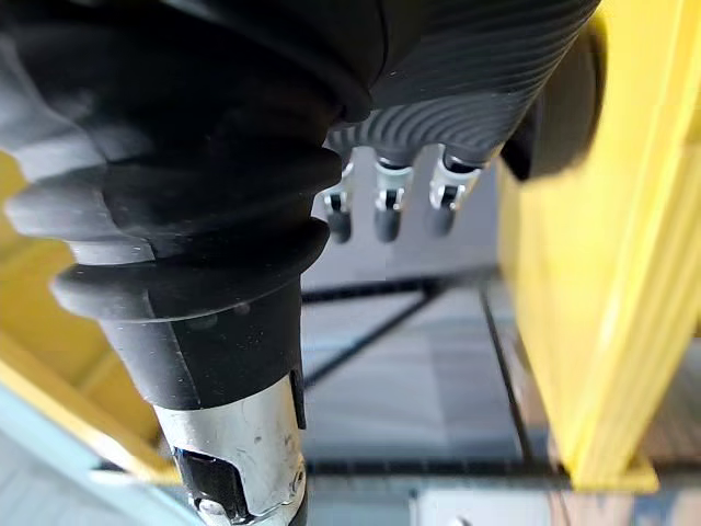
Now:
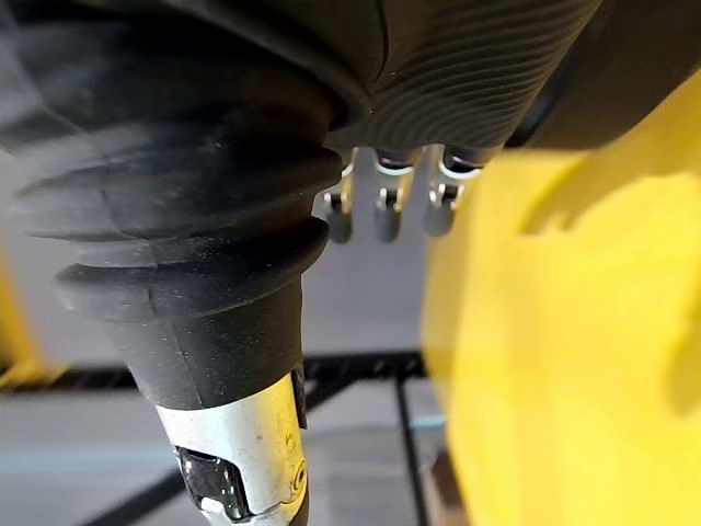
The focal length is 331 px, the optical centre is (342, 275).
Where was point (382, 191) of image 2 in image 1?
on the gripper
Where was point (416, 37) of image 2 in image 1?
on the gripper
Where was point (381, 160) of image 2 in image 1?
on the gripper
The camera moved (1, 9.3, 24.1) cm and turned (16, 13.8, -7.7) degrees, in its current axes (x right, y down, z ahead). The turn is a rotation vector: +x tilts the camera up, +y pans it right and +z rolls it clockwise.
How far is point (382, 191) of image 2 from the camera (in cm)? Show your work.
In image 1: it moves with the camera, so can't triangulate
Depth ≈ 15.9 cm
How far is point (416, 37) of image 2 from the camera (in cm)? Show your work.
In image 1: it moves with the camera, so can't triangulate
Depth ≈ 6.5 cm
